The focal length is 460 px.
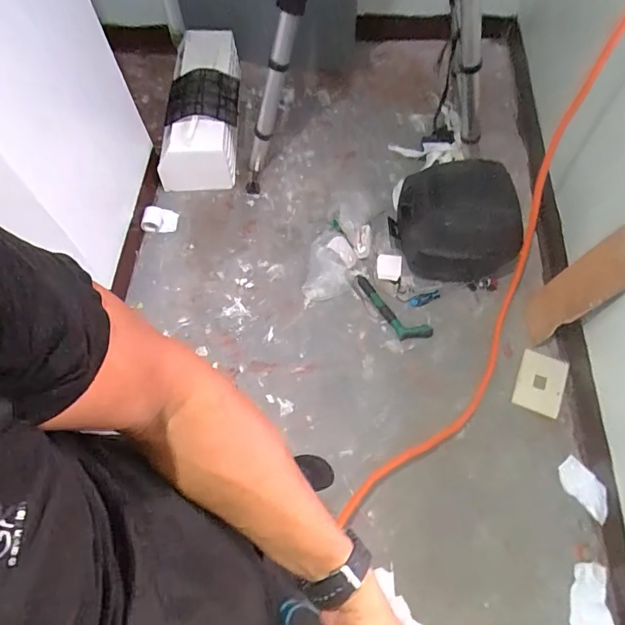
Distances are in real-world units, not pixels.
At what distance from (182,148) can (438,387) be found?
124.0 centimetres

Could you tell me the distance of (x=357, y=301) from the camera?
1.65 m

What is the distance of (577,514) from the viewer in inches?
51.34

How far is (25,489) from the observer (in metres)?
0.19

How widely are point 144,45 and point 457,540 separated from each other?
2127 mm

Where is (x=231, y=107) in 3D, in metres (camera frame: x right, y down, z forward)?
(-0.342, -0.863, 1.953)

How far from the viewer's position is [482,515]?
52.77 inches

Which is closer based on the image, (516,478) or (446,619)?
(446,619)

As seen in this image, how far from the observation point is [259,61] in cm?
194.6

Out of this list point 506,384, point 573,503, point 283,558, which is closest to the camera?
point 283,558

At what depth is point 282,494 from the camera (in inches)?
14.97

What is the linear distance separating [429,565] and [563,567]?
35.2 centimetres

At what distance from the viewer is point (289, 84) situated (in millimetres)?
1721

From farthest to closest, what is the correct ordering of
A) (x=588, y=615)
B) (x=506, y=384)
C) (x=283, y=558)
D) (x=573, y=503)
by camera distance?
(x=506, y=384), (x=573, y=503), (x=588, y=615), (x=283, y=558)

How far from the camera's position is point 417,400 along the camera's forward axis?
4.891ft

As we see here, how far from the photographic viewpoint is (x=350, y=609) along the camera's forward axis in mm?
385

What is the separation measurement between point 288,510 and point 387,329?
126.6cm

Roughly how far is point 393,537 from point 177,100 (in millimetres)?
1888

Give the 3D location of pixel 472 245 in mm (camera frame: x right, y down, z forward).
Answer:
(555, -231, 1610)

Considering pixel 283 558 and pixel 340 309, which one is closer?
pixel 283 558

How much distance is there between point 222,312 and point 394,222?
2.330ft

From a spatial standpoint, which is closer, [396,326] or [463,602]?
[463,602]

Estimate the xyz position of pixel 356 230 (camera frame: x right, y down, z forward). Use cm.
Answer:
(16.2, -29.9, 169.8)
